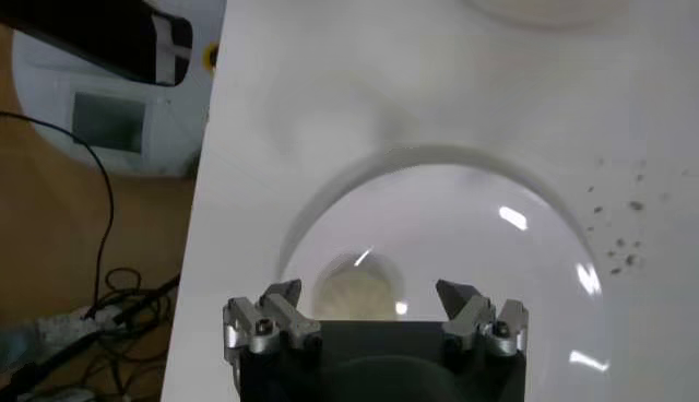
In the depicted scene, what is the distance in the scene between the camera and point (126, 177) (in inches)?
39.23

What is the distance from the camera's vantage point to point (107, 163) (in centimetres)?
86.5

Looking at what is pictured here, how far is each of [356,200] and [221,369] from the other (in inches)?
7.99

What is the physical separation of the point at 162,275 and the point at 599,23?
3.535ft

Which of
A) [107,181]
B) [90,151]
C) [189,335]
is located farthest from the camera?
[107,181]

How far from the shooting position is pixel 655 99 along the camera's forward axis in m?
0.376

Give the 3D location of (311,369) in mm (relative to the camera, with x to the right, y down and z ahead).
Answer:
(-15, 61, 136)

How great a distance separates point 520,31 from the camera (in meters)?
0.366

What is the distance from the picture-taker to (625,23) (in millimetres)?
376

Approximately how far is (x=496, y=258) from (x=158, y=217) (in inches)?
37.31

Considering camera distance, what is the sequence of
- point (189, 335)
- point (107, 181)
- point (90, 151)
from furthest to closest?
point (107, 181) > point (90, 151) > point (189, 335)

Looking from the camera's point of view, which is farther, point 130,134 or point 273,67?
point 130,134

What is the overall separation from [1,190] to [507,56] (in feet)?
4.276

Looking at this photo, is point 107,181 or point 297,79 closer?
point 297,79

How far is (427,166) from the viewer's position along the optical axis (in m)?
0.332

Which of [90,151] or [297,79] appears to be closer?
[297,79]

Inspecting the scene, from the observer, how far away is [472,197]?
0.340 metres

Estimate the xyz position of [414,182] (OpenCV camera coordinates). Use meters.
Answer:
(0.058, -0.023, 0.335)

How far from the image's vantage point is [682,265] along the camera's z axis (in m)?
0.372

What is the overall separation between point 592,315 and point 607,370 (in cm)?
5.8

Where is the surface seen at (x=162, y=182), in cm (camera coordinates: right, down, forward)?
(-53.2, -6.9, 100.2)

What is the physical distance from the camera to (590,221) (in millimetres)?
362

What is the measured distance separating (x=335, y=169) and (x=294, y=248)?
0.085 meters
